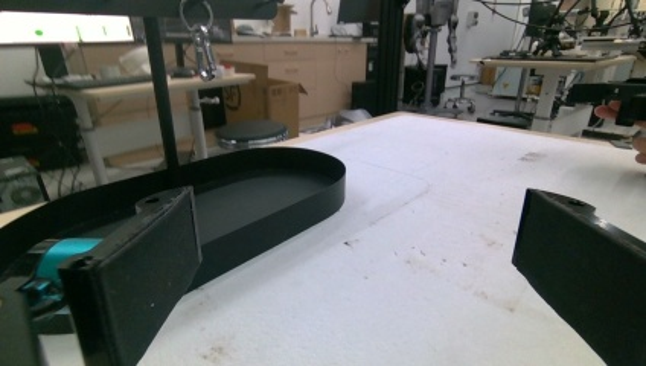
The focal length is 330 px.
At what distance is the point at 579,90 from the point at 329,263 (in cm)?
43.5

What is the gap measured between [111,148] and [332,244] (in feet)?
5.705

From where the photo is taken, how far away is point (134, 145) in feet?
5.675

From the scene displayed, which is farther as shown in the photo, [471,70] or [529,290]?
[471,70]

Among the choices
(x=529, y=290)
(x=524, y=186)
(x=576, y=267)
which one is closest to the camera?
(x=576, y=267)

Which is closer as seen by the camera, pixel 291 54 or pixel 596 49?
pixel 596 49

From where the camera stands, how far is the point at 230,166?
1.280 feet

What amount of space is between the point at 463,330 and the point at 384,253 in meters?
0.081

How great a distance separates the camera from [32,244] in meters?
0.258

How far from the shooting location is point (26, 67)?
2.271 meters

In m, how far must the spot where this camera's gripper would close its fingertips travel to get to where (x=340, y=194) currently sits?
0.203

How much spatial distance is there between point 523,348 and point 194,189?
31.8cm

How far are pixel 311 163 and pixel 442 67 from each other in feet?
12.383

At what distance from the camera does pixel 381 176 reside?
1.326 feet

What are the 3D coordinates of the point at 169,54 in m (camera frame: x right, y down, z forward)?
(-0.924, -0.777, 1.982)

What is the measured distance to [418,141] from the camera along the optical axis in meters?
0.549

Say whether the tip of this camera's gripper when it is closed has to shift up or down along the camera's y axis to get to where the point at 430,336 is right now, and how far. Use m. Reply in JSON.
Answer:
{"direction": "down", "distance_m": 0.078}

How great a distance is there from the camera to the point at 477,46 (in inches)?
159.21

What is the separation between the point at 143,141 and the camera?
5.805 ft

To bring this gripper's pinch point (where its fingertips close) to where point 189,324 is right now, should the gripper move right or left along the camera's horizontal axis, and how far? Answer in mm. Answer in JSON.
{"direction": "left", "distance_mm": 88}

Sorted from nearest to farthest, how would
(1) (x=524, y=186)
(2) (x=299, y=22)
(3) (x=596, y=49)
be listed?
(1) (x=524, y=186) < (3) (x=596, y=49) < (2) (x=299, y=22)

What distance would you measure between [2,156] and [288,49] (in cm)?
212.6

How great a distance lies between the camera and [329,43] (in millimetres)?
3086

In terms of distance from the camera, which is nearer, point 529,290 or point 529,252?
point 529,252

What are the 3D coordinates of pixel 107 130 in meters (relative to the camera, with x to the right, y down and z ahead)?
(-1.045, -0.255, 1.589)

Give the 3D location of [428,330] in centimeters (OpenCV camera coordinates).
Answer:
(6.0, 8.4, 18.8)

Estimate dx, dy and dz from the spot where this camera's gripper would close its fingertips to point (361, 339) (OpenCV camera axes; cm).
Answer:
(1.2, 7.9, 6.9)
